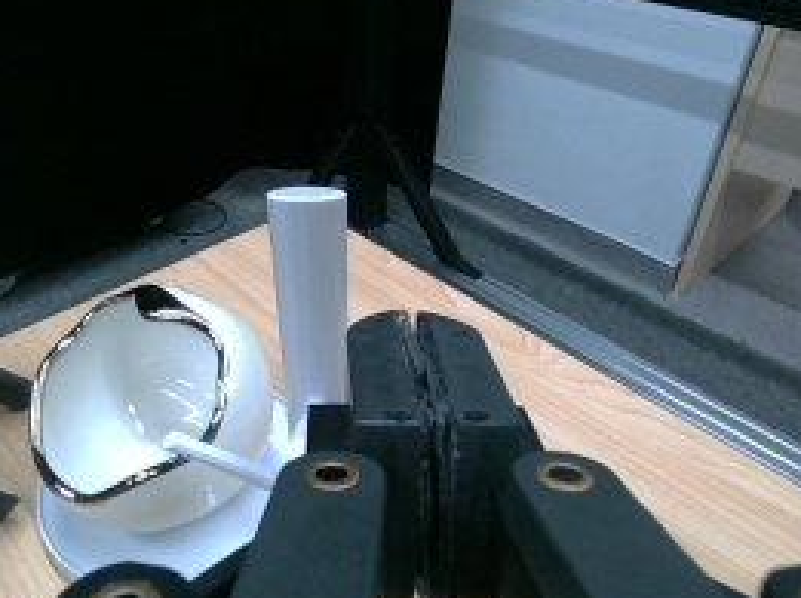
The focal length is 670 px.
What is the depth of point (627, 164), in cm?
151.1
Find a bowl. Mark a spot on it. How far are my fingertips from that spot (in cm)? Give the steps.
Where the fingertips would meet: at (401, 363), depth ≈ 11.2 cm
Bowl: at (151, 372), depth ≈ 41.2 cm
Forward = object depth - fingertip depth = 41.2 - 11.2 = 30.0 cm
Right of the fingertips ≈ -13.0 cm
Down from the fingertips ≈ 2.3 cm
Distance = sqrt(forward^2 + right^2 + down^2) = sqrt(30.0^2 + (-13.0)^2 + 2.3^2) = 32.8 cm
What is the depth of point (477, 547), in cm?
8.1
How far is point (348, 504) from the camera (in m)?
0.065
